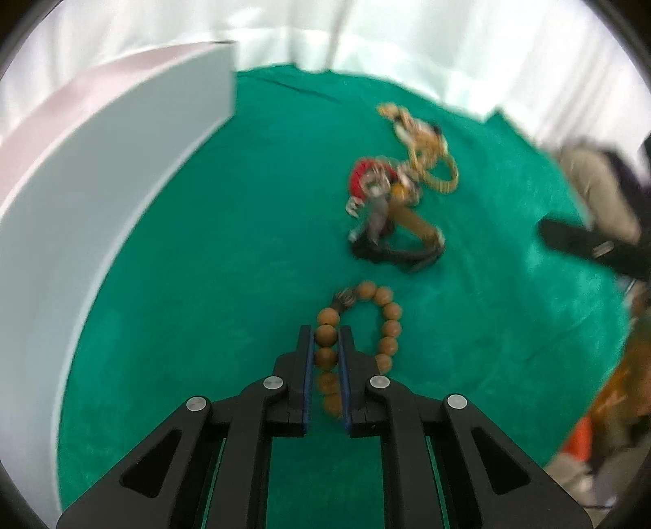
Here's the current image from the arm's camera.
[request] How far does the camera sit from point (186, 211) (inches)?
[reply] 6.6 in, roughly.
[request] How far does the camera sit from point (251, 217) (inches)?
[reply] 6.9 in, roughly.
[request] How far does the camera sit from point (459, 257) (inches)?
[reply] 7.5 in, roughly.
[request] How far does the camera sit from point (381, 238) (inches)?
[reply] 7.0 in, roughly.
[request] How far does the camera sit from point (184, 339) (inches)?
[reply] 4.8 in, roughly.
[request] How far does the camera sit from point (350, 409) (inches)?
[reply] 2.8 in, roughly.
